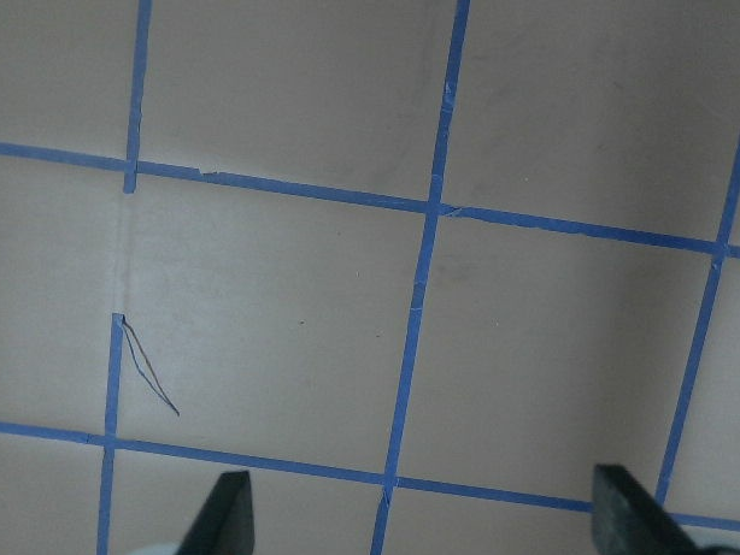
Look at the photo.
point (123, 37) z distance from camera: 439 millimetres
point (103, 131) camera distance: 451 millimetres
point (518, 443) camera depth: 484 millimetres
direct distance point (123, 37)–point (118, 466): 359 millimetres
